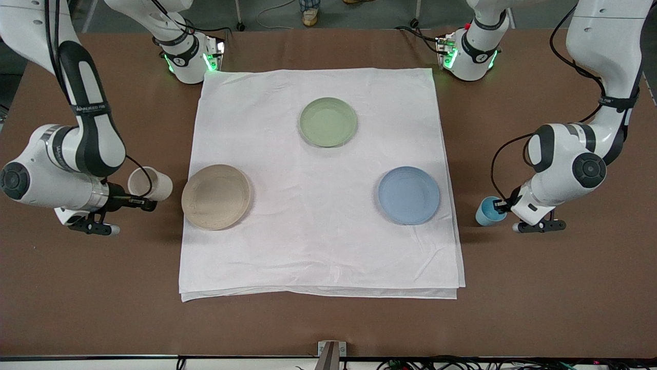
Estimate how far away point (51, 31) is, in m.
0.597
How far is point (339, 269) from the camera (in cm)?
102.5
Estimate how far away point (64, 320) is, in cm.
99.5
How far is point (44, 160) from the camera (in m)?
0.668
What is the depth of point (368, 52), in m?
1.316
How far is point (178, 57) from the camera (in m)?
1.163
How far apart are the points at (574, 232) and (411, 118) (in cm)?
64.5
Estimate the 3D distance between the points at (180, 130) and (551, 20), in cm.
269.2
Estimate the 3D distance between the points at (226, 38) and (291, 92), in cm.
39.2
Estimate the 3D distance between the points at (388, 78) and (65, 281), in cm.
129.8
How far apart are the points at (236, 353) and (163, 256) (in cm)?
38.5
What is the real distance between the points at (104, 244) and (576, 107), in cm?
173.1
